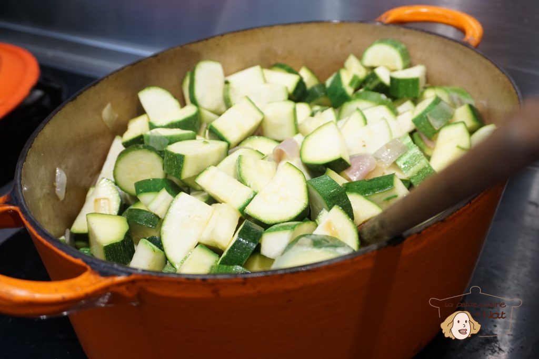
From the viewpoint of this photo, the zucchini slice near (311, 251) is 16.8 in away.
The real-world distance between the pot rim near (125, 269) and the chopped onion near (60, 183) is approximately 7.0 in.
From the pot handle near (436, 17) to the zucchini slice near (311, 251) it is 11.9 in.
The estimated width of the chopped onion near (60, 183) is 0.4 in.
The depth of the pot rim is 15.3 in.
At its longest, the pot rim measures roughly 11.0 in.
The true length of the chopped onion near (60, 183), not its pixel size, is 0.9 in.
